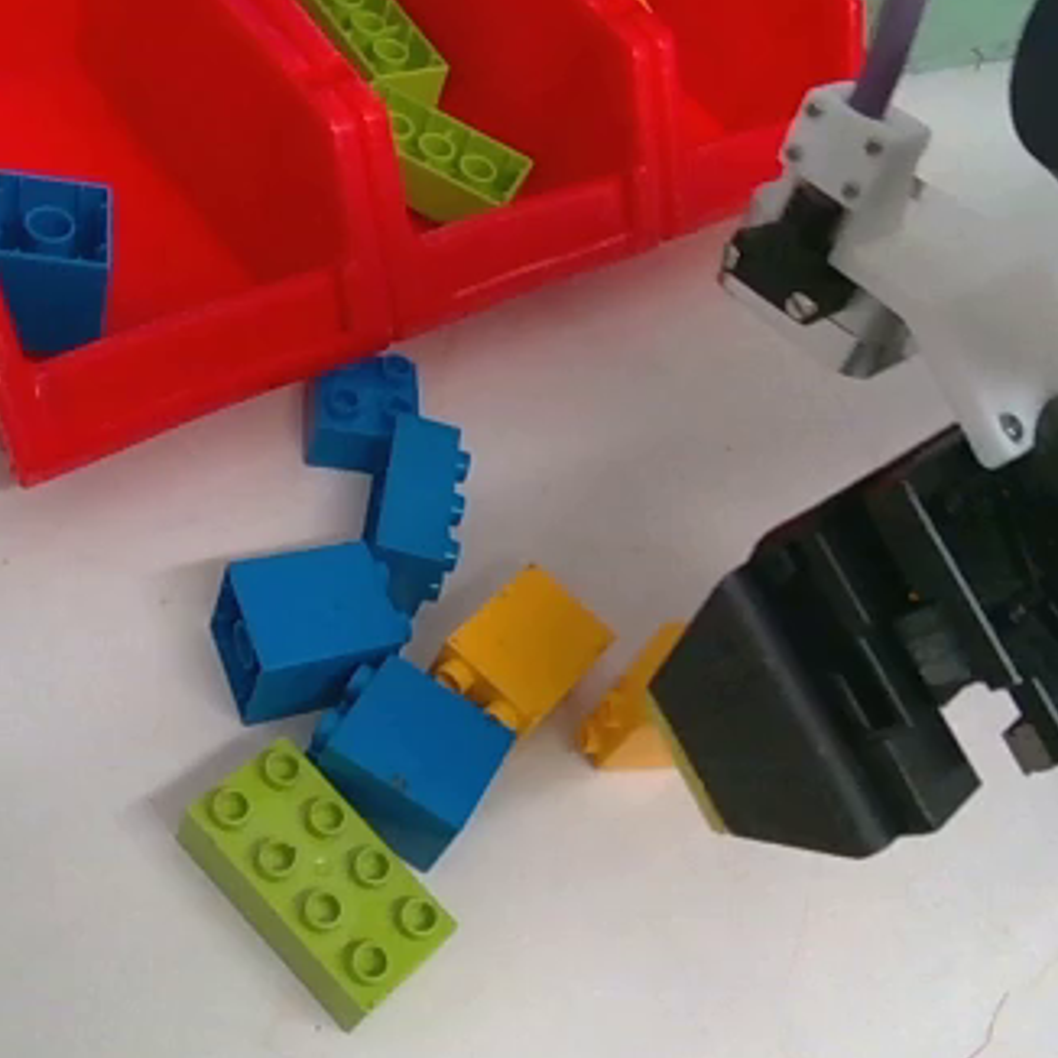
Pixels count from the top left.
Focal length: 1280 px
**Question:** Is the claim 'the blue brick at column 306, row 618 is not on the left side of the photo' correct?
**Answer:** No

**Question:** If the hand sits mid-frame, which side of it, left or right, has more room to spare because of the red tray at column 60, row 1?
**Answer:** Right

